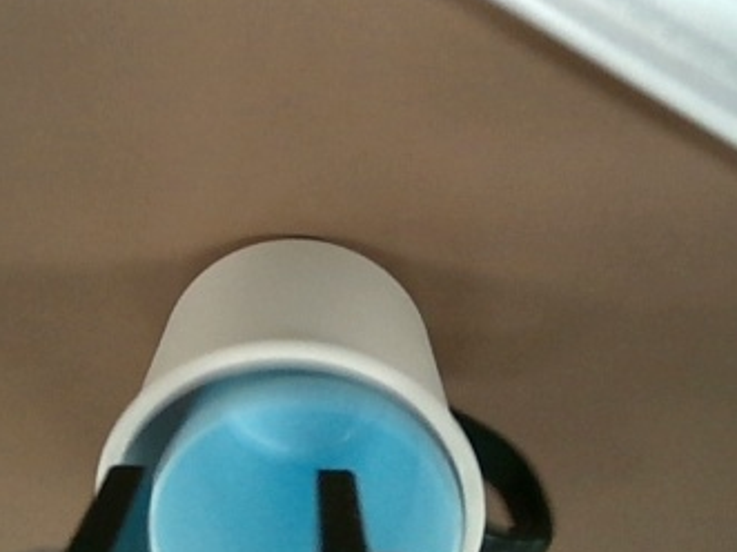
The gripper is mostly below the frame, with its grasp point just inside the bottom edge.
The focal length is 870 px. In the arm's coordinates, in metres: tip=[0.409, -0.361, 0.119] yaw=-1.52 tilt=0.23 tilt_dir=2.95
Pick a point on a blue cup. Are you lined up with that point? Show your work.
Blue cup: pixel (243, 439)
Going straight down, the gripper lands at: (249, 423)
Offset right in the image ≈ -0.002 m
Offset up in the image ≈ -0.007 m
Image right, in the arm's axes = (cos(yaw), sin(yaw)) = (cos(-1.52), sin(-1.52)) = (0.051, -0.999)
Image up, in the arm's axes = (-sin(yaw), cos(yaw)) = (0.999, 0.051)
Move = offset right × image right + offset up × image up = -0.002 × (0.051, -0.999) + (-0.007) × (0.999, 0.051) = (-0.007, 0.002) m
Target = tip + move = (0.409, -0.361) + (-0.007, 0.002) = (0.402, -0.359) m
Length of the move = √((-0.007)² + 0.002²) = 0.007 m
Lined up (within 0.02 m)? 0.007 < 0.02, so yes
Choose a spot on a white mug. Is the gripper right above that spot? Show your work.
White mug: pixel (290, 306)
Going straight down, the gripper lands at: (249, 423)
Offset right in the image ≈ 0.009 m
Offset up in the image ≈ 0.020 m
Image right, in the arm's axes = (cos(yaw), sin(yaw)) = (cos(-1.52), sin(-1.52)) = (0.051, -0.999)
Image up, in the arm's axes = (-sin(yaw), cos(yaw)) = (0.999, 0.051)
Move = offset right × image right + offset up × image up = 0.009 × (0.051, -0.999) + 0.020 × (0.999, 0.051) = (0.020, -0.008) m
Target = tip + move = (0.409, -0.361) + (0.020, -0.008) = (0.429, -0.369) m
Length of the move = √(0.020² + (-0.008)²) = 0.022 m
Lined up (within 0.02 m)? 0.022 ≥ 0.02, so no
